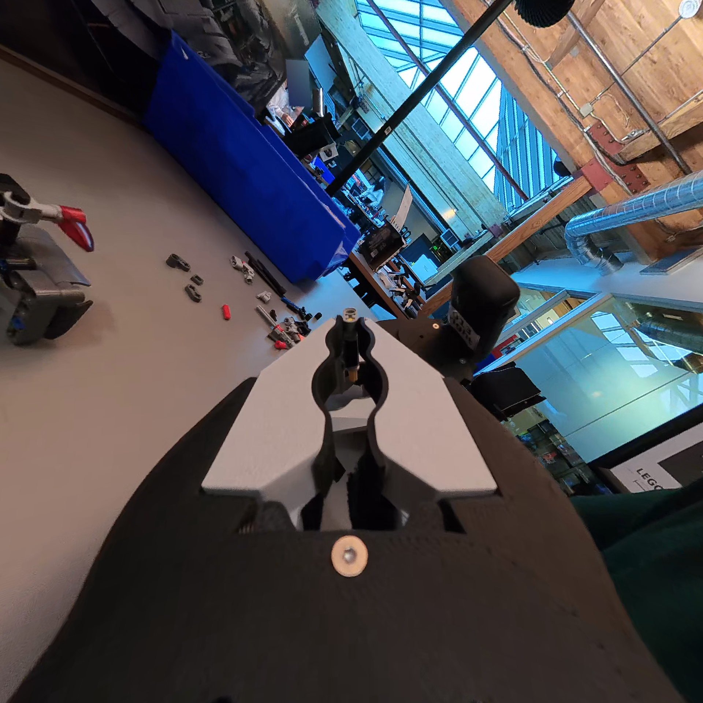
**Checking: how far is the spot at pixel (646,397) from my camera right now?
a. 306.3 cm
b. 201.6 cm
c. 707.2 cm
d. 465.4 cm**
a

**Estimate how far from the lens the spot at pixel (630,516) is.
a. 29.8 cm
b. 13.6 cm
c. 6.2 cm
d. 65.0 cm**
a

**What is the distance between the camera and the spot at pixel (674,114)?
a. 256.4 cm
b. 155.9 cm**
a

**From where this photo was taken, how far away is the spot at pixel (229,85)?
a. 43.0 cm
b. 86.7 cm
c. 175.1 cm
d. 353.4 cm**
a

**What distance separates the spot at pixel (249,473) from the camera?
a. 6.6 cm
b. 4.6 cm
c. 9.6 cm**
a

